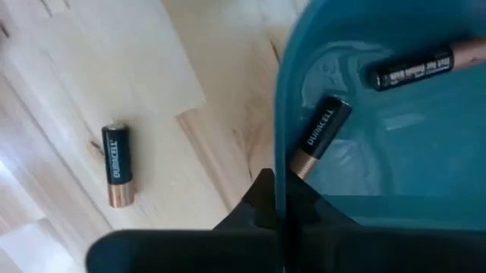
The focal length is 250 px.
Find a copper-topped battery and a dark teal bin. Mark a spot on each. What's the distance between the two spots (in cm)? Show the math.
Copper-topped battery: pixel (329, 117), depth ~ 12.2 cm
Dark teal bin: pixel (399, 174), depth ~ 14.0 cm
Offset in the image plane ~ 5.5 cm
Depth offset = 14.0 - 12.2 = 1.8 cm
Straight-line distance = sqrt(offset in the image plane**2 + depth offset**2) = sqrt(5.5**2 + 1.8**2) = 5.8 cm
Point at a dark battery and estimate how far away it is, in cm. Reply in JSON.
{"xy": [115, 132], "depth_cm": 12.5}
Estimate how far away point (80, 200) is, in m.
0.151
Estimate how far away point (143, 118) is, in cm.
13.5
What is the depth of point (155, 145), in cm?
14.0
